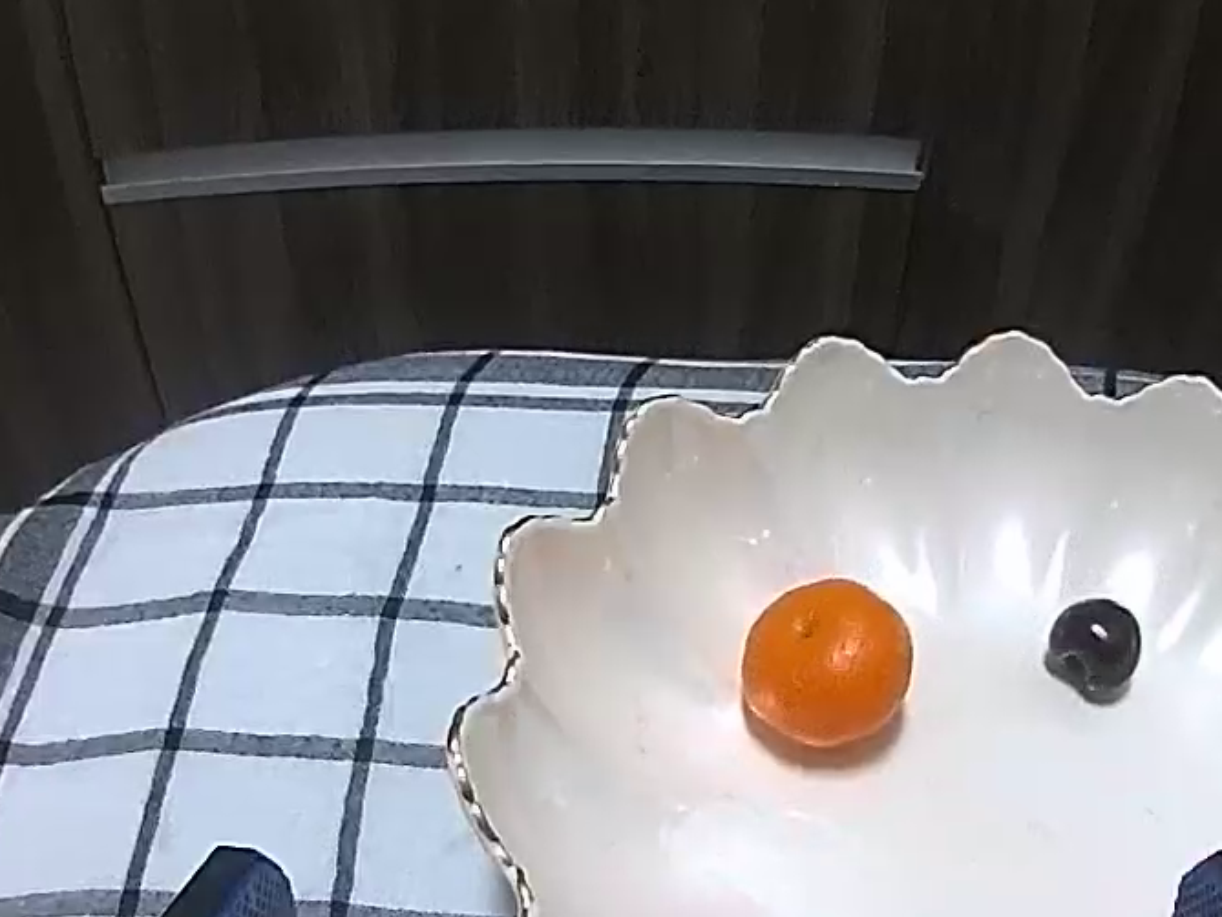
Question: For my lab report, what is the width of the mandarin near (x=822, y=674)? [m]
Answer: Approximately 0.045 metres.

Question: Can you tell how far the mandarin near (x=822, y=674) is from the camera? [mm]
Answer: 289 millimetres or so.

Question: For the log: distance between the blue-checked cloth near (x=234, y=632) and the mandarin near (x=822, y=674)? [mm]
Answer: approx 182 millimetres

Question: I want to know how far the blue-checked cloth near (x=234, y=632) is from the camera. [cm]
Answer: It's 32.5 centimetres away.

